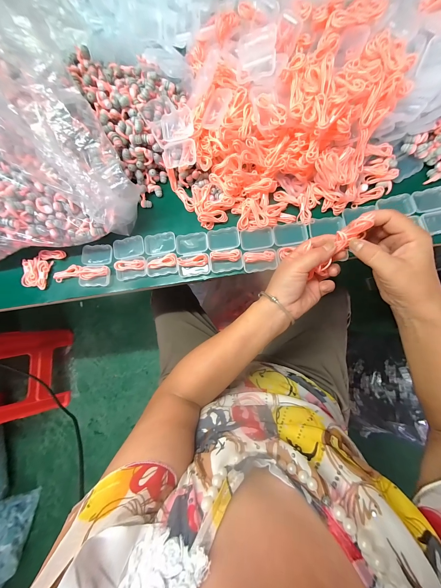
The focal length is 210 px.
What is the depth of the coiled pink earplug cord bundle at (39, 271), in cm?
39.2
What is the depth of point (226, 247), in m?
0.353
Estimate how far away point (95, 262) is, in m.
0.372
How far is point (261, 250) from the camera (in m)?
0.349
